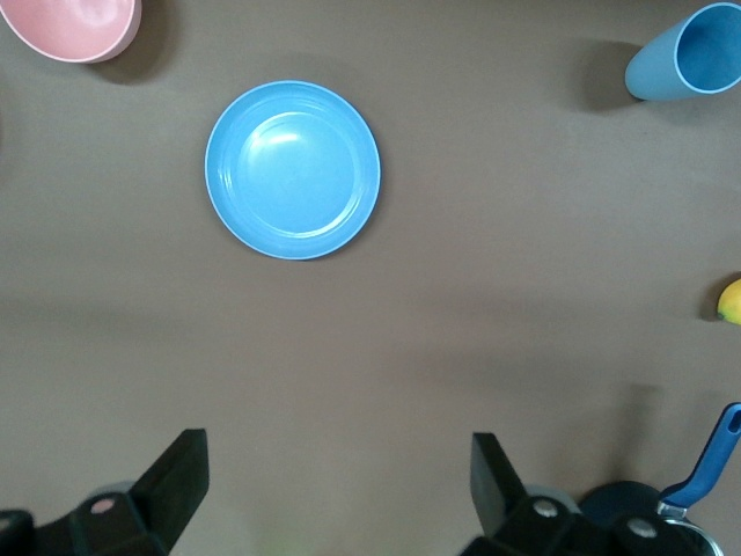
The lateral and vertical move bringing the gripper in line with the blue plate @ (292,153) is 8 centimetres to the left and 16 centimetres up.
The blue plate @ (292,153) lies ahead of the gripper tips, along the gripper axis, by 38 centimetres.
